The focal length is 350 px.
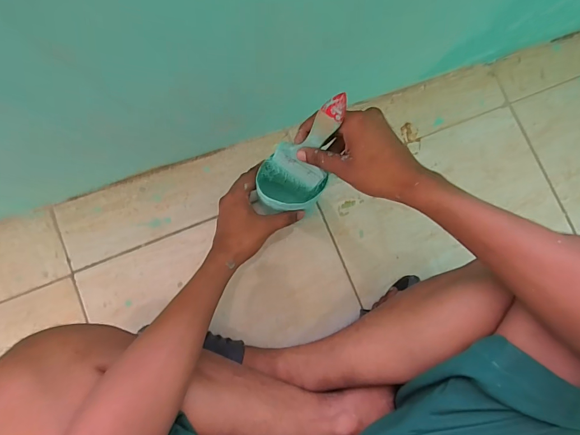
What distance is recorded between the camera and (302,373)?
468 millimetres

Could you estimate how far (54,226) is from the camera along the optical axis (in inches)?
21.47

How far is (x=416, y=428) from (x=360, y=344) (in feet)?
0.345

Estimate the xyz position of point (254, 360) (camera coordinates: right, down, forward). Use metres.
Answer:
(-0.049, 0.197, 0.487)

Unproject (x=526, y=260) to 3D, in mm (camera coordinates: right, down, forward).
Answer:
(203, 37, 302)

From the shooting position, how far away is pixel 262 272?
571 mm

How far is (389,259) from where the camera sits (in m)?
0.579

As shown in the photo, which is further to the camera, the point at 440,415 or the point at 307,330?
the point at 307,330

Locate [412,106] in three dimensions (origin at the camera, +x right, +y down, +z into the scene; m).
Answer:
(0.216, -0.195, 0.620)

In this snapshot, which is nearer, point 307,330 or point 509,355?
point 509,355

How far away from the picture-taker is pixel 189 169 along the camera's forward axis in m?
0.580

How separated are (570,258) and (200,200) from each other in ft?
1.556

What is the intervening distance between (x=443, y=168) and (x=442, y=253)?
15.0 cm

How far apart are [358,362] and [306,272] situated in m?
0.174

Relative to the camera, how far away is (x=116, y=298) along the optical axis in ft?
1.742

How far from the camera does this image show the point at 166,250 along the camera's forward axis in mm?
550

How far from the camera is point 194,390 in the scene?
1.235 ft

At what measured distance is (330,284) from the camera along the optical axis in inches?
22.23

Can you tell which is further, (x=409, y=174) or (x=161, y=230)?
(x=161, y=230)

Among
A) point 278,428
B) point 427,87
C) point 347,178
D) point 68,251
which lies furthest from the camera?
point 427,87

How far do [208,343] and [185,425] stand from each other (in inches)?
4.80

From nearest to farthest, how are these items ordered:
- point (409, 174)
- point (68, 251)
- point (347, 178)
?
point (409, 174) → point (347, 178) → point (68, 251)

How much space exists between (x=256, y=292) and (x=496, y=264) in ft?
1.158
